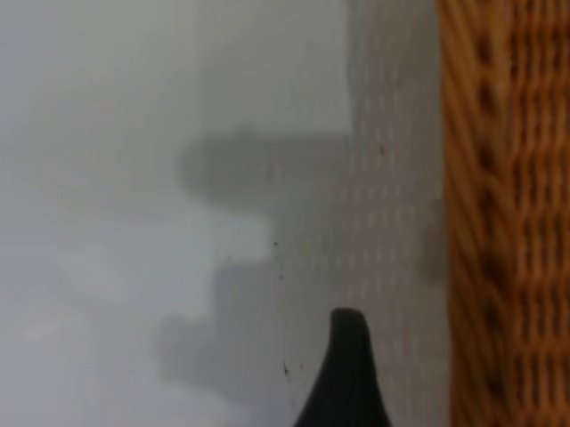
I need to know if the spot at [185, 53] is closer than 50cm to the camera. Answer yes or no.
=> Yes.
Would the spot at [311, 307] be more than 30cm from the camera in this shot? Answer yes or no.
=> No.
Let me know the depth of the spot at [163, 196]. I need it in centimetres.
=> 22.0cm.
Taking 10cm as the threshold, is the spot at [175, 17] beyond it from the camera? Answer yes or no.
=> Yes.
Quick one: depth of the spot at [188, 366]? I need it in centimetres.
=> 22.0cm.
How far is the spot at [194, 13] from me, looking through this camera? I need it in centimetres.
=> 22.1cm.
